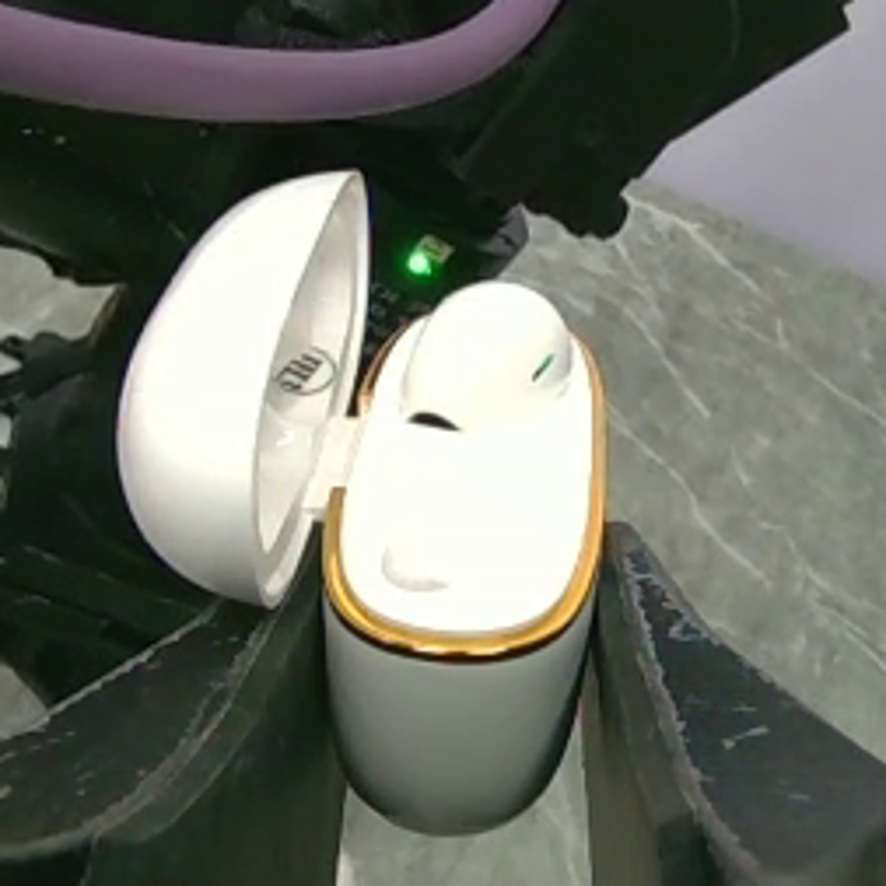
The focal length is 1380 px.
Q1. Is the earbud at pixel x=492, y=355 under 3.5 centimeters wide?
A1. Yes.

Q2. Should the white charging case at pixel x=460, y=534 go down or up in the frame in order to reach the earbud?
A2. Up.

